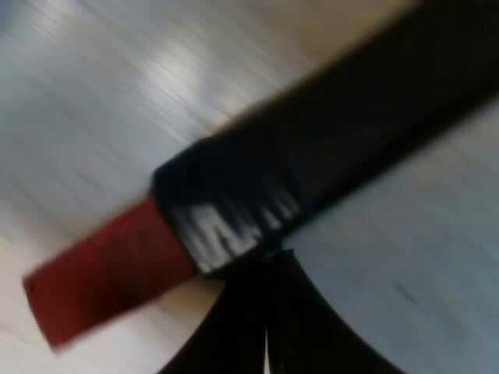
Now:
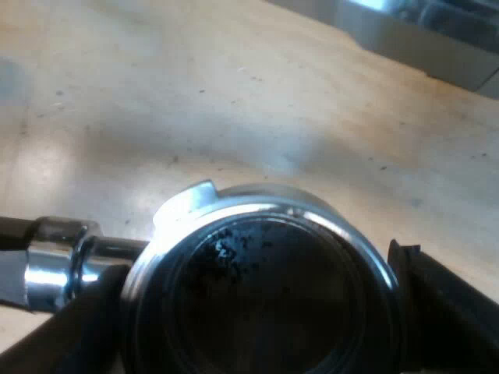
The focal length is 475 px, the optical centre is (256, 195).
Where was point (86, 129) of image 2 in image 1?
out of view
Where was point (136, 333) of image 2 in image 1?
moved
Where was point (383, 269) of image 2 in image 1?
out of view
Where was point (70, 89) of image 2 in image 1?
out of view
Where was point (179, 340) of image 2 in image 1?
out of view
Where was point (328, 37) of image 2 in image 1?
out of view
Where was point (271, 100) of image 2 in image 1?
out of view
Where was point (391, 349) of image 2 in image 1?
out of view
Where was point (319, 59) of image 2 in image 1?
out of view
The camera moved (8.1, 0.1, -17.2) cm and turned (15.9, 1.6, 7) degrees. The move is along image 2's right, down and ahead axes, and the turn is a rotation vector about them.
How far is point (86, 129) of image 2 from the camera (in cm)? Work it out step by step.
In image 1: out of view, so can't triangulate
Estimated depth ≈ 27.4 cm
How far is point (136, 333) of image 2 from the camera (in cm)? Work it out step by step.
In image 1: it moved, so can't triangulate
Estimated depth ≈ 9.6 cm
